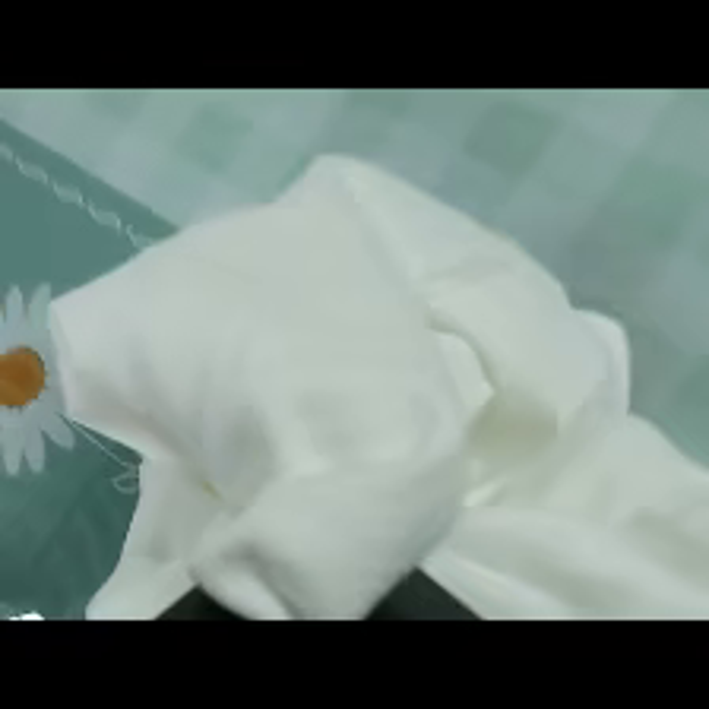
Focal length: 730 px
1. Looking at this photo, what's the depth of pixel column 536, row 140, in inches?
approximately 15 inches
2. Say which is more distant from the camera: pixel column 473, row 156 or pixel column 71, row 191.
pixel column 71, row 191
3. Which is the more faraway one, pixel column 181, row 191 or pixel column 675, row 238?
pixel column 181, row 191
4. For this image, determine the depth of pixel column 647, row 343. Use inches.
approximately 13 inches
